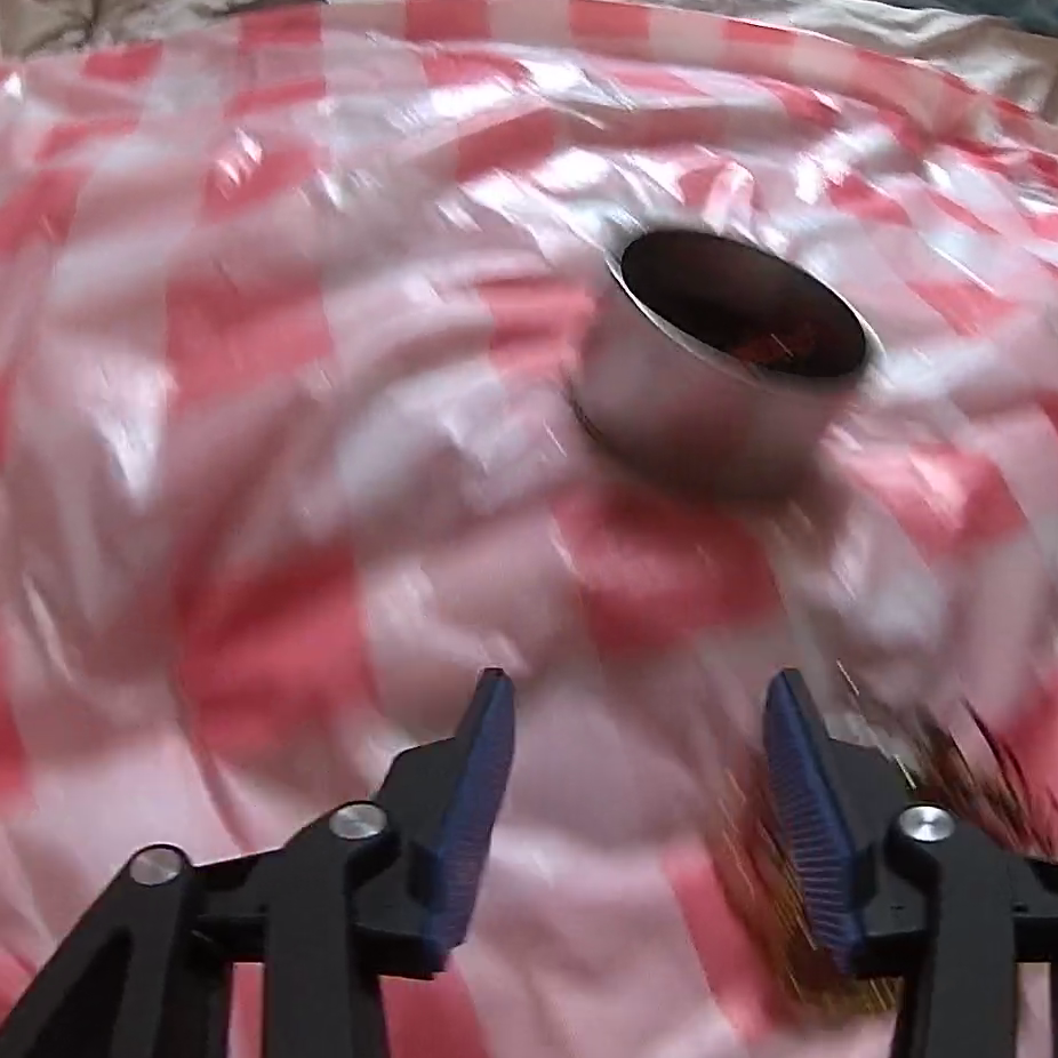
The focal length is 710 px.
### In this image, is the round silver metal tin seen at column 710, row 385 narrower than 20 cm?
yes

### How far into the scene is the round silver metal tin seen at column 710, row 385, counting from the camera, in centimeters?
Roughly 19.5 cm.

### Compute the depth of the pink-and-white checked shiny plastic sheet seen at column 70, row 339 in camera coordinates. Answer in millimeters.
162 mm.

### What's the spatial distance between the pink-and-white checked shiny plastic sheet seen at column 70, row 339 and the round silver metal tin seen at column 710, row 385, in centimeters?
Looks like 20.0 cm.

